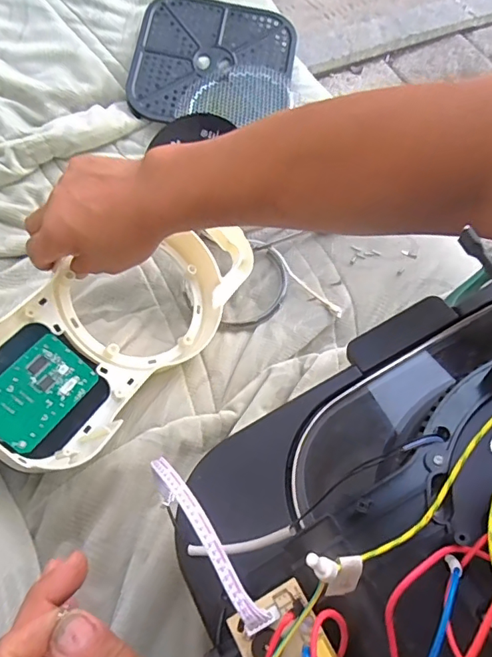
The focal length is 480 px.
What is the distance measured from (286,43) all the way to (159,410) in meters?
0.555

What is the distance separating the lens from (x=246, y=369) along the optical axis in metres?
0.508

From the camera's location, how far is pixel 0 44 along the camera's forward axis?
0.697m

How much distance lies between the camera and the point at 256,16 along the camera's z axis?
2.351 ft

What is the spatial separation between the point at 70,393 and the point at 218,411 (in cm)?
14.0

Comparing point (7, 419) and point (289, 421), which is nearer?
point (289, 421)

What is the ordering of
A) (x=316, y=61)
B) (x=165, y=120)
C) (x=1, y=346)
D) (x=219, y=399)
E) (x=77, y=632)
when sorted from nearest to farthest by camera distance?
(x=77, y=632), (x=1, y=346), (x=219, y=399), (x=165, y=120), (x=316, y=61)

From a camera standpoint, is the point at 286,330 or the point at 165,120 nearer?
the point at 286,330

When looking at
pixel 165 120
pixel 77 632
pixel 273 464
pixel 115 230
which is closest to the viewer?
pixel 77 632

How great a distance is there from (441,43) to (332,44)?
0.984 ft

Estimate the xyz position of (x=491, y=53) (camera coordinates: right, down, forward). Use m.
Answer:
(0.665, -0.741, 1.341)

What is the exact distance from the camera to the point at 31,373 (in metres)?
0.429

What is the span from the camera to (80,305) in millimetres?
553

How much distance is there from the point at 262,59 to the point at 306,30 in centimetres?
75.8

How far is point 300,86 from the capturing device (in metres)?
0.672

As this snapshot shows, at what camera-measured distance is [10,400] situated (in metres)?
0.414

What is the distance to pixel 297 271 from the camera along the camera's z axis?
583 millimetres

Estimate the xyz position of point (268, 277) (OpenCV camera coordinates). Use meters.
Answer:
(0.028, -0.061, 0.597)

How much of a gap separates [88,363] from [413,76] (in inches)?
48.49

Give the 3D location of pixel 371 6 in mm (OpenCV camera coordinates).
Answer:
(344, -871, 1359)

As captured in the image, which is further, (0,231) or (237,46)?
(237,46)

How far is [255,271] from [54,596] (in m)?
0.434

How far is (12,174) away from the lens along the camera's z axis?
2.000 ft
